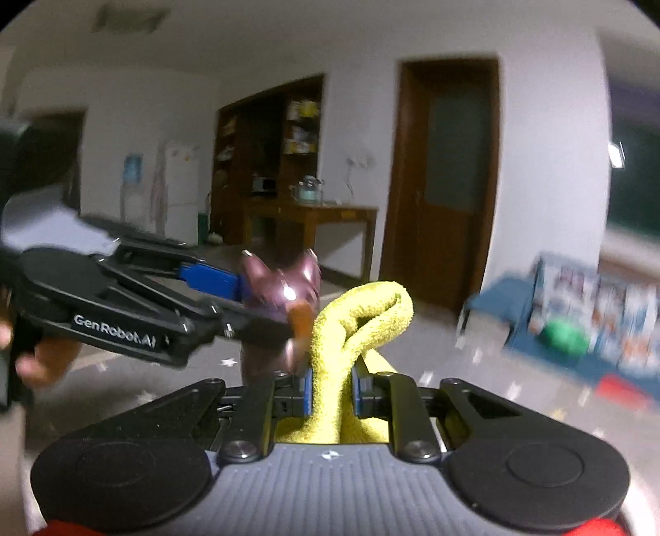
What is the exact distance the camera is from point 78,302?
0.083m

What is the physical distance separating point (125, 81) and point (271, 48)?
81.12 inches

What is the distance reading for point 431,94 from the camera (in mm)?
2172

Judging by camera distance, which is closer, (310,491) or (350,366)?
(310,491)

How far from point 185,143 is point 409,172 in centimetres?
294.3

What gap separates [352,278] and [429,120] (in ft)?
5.305

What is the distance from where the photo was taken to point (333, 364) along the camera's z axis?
11.2 centimetres

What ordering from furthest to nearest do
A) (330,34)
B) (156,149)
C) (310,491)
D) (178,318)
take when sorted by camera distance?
(156,149) → (330,34) → (178,318) → (310,491)

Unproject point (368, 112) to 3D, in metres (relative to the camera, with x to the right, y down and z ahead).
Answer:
(0.343, -1.571, 2.394)

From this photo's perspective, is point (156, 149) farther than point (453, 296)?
Yes

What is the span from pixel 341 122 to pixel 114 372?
285.3 cm

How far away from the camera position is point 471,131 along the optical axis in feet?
6.677

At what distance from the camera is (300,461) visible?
0.052 metres

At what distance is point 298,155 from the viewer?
3.246m

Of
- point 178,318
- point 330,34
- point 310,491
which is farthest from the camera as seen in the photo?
point 330,34

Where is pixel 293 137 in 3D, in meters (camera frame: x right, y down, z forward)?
(-0.417, -1.744, 3.218)

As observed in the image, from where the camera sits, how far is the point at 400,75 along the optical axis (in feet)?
6.824

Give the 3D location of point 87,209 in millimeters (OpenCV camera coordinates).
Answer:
(-3145, -1027, 2959)

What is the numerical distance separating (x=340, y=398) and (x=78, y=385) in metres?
0.406

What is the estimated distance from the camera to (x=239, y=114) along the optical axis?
11.930ft

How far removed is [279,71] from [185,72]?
5.148 ft

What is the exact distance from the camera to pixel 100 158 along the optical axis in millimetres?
2887

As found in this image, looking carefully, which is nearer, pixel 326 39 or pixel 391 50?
pixel 391 50
